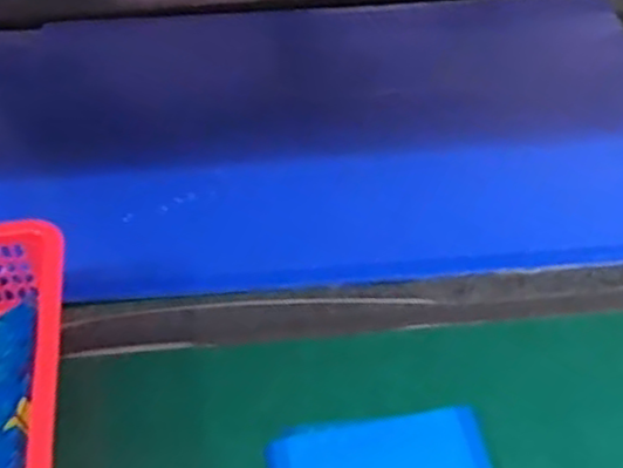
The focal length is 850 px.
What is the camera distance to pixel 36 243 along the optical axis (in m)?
0.535

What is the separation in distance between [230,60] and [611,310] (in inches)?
17.19

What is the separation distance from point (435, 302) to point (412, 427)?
10.6cm

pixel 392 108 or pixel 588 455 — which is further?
pixel 392 108

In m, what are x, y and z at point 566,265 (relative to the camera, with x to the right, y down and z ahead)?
(0.181, 0.023, 0.594)

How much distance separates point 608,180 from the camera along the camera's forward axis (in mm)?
662

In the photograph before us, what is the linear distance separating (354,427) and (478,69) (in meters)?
0.401

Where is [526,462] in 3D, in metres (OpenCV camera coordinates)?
(0.124, 0.131, 0.474)

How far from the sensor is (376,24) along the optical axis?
83.5cm

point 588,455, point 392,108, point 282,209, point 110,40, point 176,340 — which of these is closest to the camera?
point 588,455

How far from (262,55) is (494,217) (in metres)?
0.302

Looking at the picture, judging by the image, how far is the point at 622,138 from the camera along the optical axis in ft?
2.282

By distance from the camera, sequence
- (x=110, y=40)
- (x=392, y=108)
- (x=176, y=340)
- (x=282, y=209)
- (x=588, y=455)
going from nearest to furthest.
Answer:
(x=588, y=455) < (x=176, y=340) < (x=282, y=209) < (x=392, y=108) < (x=110, y=40)

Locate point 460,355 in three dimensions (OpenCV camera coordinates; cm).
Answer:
(9.6, 7.8, 53.5)

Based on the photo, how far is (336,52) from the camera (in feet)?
2.677

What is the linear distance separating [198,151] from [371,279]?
194 millimetres

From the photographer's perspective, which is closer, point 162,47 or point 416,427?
point 416,427

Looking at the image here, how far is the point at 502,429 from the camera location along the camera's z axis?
491 millimetres

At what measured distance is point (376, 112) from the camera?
751mm

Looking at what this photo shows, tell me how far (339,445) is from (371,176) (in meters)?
0.264

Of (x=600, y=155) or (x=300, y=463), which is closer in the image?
(x=300, y=463)

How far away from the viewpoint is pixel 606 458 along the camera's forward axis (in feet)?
1.556

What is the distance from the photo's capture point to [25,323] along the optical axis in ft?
1.606
